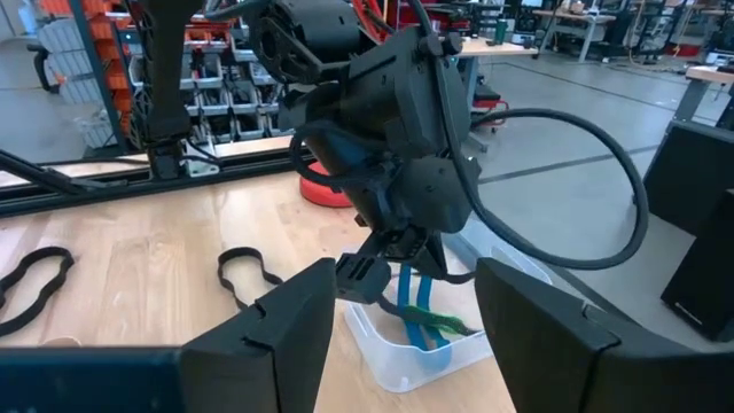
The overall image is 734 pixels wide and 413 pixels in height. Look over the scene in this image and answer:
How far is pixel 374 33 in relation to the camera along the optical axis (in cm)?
62.3

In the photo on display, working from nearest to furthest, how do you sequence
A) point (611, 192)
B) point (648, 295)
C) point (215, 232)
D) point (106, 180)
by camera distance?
point (215, 232) → point (106, 180) → point (648, 295) → point (611, 192)

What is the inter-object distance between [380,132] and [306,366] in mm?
188

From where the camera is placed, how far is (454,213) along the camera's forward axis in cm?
28.0

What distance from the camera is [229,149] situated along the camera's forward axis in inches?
30.45

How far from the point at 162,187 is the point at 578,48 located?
6751 mm

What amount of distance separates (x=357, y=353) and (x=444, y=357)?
0.300ft

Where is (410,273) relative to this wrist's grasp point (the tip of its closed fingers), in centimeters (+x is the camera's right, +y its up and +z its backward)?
(3.7, -5.6, -31.5)

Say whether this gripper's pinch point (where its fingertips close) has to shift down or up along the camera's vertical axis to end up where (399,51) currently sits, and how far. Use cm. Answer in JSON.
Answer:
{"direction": "up", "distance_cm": 11.2}

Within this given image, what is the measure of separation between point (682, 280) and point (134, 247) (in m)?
1.891

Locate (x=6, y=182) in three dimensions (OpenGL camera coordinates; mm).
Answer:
(-613, 43, -620)

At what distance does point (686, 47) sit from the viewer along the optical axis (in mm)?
5562

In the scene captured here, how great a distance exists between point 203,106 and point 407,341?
6.826ft

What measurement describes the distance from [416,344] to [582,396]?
1.140ft

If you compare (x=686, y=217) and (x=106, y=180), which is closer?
(x=106, y=180)

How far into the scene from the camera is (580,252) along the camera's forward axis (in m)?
1.869

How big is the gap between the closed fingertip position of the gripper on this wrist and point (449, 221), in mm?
180

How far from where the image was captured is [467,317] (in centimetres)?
43.2

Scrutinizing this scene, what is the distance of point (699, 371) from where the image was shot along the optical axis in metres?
0.042

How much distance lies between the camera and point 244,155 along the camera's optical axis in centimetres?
74.3

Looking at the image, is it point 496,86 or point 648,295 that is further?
point 496,86

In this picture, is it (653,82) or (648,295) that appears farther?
(653,82)

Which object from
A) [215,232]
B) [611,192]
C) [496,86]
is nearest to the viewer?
[215,232]

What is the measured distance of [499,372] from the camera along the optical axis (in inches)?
14.66

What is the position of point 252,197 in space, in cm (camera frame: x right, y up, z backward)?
(-19.9, 1.8, -63.7)

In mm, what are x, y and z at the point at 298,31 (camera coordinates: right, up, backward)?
(-48, 121, -253)

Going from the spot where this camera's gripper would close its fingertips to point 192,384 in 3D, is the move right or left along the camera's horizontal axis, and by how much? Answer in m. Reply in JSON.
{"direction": "left", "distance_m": 0.028}
